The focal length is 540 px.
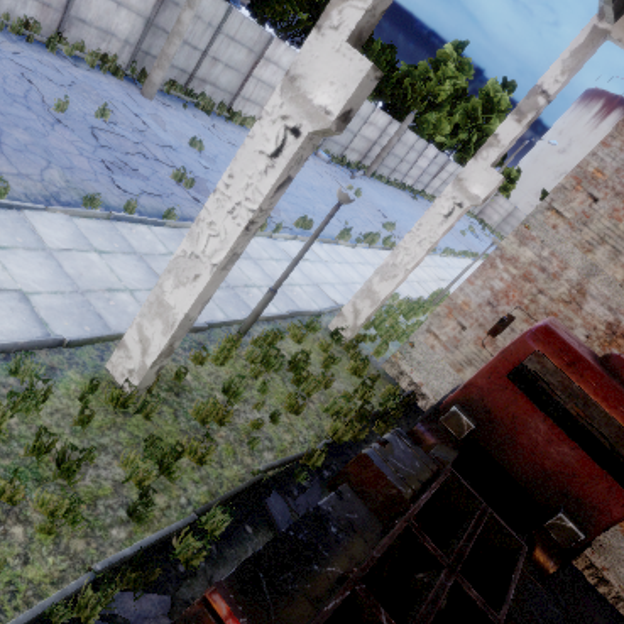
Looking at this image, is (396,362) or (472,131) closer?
(396,362)

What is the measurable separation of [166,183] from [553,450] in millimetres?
10746

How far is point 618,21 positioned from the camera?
10.6 m

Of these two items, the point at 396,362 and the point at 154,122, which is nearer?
the point at 396,362

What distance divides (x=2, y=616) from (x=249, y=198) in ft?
15.2

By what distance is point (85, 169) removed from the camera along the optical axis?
1160cm

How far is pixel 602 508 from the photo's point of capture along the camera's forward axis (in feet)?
26.6

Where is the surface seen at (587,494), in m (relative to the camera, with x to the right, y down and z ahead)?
(3.96, 2.70, 8.18)

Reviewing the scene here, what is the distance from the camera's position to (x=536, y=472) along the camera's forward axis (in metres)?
8.49

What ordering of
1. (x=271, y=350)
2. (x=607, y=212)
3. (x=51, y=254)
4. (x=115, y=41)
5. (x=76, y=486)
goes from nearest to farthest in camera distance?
(x=76, y=486), (x=51, y=254), (x=271, y=350), (x=607, y=212), (x=115, y=41)

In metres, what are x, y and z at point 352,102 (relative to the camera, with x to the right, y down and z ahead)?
(0.35, -2.00, 5.52)

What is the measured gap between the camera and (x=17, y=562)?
4452 mm

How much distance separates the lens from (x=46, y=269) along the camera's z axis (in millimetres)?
8027

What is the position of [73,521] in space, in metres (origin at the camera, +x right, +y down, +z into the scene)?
(-2.40, 2.09, 5.01)

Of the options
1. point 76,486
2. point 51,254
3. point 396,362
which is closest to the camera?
point 76,486

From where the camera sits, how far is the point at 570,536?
26.5ft

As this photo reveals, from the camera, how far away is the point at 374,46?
38.8 meters

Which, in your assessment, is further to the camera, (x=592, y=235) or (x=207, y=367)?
(x=592, y=235)

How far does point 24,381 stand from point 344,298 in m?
10.7

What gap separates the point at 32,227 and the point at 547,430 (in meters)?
8.70

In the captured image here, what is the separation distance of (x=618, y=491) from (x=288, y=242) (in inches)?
432

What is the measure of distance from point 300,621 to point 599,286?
32.0ft

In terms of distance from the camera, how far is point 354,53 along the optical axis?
5377 mm
